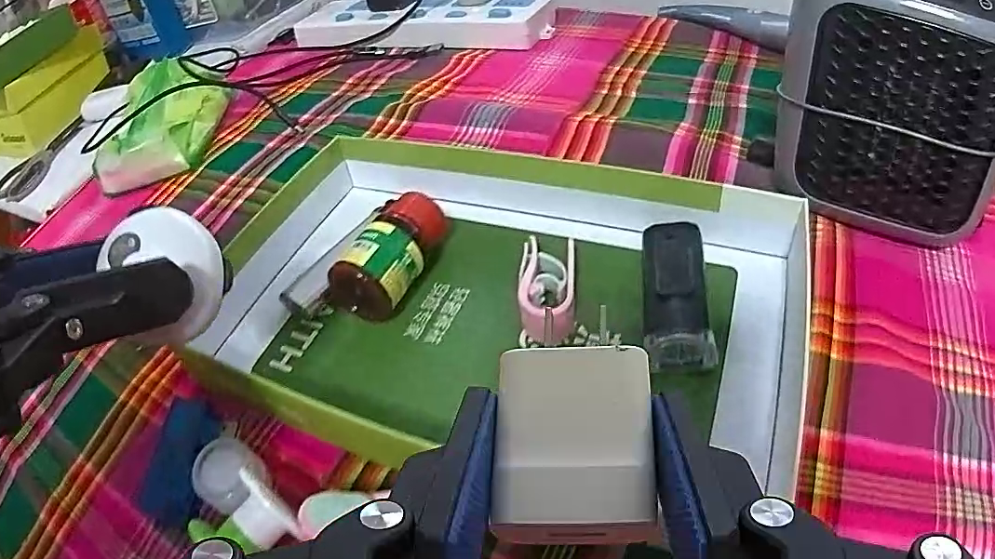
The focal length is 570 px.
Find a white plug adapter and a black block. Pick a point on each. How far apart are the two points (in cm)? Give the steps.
White plug adapter: at (574, 443), depth ≈ 10.8 cm
Black block: at (674, 288), depth ≈ 21.1 cm
Gap in the image plane ≈ 4.6 cm
Depth gap = 21.1 - 10.8 = 10.3 cm
Total distance = √(gap in the image plane² + depth gap²) = √(4.6² + 10.3²) = 11.3 cm
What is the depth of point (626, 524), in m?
0.099
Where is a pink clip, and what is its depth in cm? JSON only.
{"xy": [545, 288], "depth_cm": 22.8}
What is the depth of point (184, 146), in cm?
33.7
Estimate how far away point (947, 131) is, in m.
0.206
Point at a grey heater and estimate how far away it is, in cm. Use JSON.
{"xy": [899, 112], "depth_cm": 21.3}
